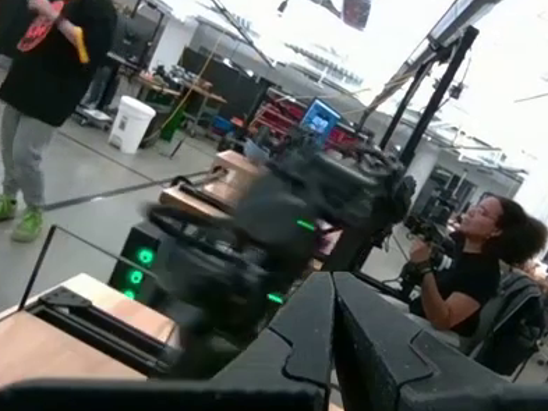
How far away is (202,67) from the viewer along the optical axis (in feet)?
17.128

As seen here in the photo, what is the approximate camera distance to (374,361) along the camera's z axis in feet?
0.224

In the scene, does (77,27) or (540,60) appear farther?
(540,60)

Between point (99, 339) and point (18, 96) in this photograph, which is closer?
point (99, 339)

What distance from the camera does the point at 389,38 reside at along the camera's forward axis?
4766 millimetres

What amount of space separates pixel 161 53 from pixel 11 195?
10.167ft

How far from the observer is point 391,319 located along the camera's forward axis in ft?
0.251

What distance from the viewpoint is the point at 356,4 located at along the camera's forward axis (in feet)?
15.589

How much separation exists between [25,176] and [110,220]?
90.7cm

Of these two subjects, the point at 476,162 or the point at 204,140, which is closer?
the point at 476,162

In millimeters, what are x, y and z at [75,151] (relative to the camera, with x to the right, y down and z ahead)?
(-1912, -525, 4460)

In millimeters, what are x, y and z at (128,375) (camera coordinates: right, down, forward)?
(-198, 233, 622)

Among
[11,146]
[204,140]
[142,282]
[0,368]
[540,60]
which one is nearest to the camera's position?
[0,368]

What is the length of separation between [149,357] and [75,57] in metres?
2.049

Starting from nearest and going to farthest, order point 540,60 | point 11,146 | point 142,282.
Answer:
point 142,282, point 11,146, point 540,60

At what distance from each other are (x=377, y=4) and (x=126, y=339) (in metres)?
4.753

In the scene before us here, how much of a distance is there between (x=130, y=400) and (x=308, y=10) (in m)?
5.306

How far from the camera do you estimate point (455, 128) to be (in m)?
4.635

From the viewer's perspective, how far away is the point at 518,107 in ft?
14.616

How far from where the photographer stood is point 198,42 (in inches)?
204.68

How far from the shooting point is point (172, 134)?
5.383 meters

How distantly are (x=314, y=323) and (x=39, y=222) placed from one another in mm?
3066

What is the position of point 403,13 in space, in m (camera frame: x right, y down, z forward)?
(1.340, -1.983, 4.619)
